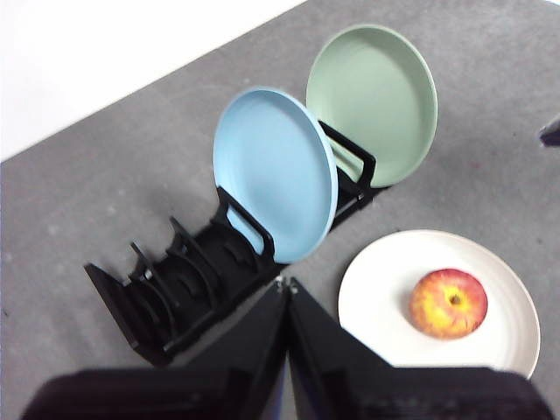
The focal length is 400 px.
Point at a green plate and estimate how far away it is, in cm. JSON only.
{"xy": [370, 83], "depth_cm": 51.0}
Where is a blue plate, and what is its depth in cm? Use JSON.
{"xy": [275, 164], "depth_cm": 47.0}
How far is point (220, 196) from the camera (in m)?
0.496
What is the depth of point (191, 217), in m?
0.560
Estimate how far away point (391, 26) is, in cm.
79.6
